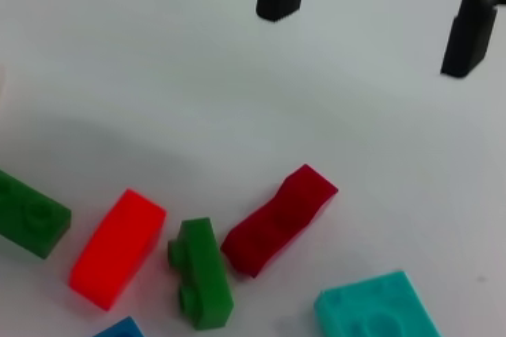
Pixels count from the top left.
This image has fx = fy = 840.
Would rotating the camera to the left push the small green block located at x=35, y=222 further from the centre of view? No
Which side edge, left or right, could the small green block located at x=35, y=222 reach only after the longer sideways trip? Right
